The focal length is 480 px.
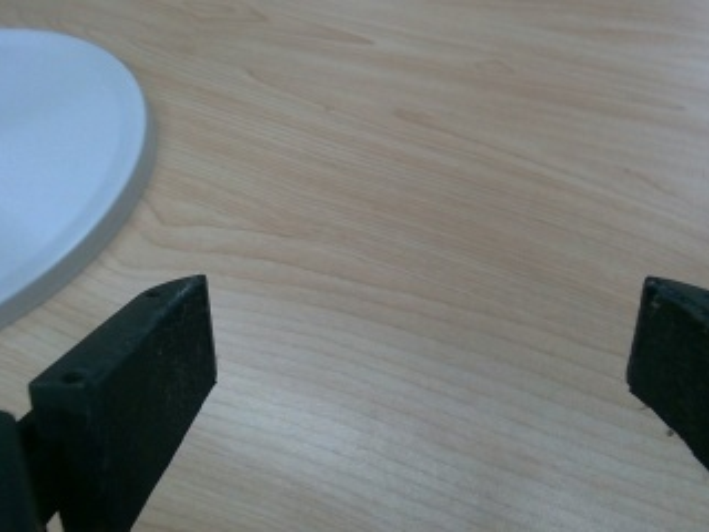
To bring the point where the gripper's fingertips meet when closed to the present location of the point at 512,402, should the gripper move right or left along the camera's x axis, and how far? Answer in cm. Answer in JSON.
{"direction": "right", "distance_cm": 4.1}

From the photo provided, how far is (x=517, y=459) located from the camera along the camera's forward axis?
15.6 centimetres

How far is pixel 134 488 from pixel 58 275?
15.6 cm

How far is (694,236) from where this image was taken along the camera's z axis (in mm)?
199

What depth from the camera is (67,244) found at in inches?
7.87

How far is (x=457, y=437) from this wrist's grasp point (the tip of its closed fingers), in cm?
7.2

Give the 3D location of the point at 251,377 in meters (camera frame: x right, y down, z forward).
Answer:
(-0.037, 0.041, 0.176)

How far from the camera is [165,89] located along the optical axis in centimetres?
26.7

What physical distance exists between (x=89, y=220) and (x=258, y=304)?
8.2 centimetres

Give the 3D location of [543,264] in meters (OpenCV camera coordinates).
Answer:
(0.079, 0.000, 0.195)

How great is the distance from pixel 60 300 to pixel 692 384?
0.697ft

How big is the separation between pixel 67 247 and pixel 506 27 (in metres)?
0.26

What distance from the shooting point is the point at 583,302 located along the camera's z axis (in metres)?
0.18

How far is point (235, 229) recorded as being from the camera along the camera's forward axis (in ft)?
0.70

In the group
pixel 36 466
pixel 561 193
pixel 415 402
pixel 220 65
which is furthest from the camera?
pixel 220 65

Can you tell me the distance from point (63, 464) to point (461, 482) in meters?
0.12

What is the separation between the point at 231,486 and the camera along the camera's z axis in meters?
0.16

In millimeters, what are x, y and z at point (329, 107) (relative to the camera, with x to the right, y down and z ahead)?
(-13, -83, 253)

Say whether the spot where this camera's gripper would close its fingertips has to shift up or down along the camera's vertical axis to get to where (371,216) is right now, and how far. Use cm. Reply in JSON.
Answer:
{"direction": "up", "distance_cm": 3.1}

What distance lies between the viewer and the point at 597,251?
0.20m

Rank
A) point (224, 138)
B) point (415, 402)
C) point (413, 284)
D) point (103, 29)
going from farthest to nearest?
point (103, 29)
point (224, 138)
point (413, 284)
point (415, 402)

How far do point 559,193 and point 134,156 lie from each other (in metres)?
0.20

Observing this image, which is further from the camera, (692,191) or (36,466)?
(692,191)

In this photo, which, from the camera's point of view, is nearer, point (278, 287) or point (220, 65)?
point (278, 287)

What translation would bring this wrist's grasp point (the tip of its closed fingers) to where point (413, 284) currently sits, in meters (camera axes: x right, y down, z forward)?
(0.010, -0.001, 0.082)

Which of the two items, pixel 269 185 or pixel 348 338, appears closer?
pixel 348 338

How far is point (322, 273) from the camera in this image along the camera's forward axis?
0.20 m
